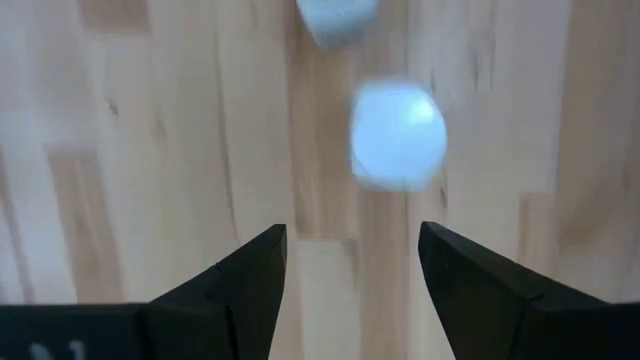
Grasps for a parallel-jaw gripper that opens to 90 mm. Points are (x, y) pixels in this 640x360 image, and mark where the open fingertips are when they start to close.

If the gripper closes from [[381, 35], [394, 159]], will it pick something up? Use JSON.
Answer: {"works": false, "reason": "finger_hits_object"}

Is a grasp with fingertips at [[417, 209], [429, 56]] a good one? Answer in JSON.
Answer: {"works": true}

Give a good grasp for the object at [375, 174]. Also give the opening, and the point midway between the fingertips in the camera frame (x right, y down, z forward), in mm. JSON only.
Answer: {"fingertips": [[371, 194], [405, 70]], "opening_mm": 63, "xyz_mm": [33, -25, 163]}

